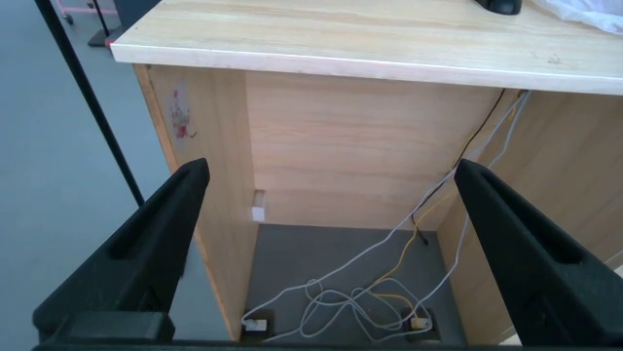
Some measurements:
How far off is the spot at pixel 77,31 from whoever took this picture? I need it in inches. 96.4in
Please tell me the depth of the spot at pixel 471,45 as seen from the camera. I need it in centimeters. 35.9cm
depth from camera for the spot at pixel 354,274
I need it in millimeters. 1239mm
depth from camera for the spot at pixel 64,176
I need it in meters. 1.473m
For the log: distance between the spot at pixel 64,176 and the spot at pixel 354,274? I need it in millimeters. 1347mm
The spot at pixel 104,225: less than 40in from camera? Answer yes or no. no
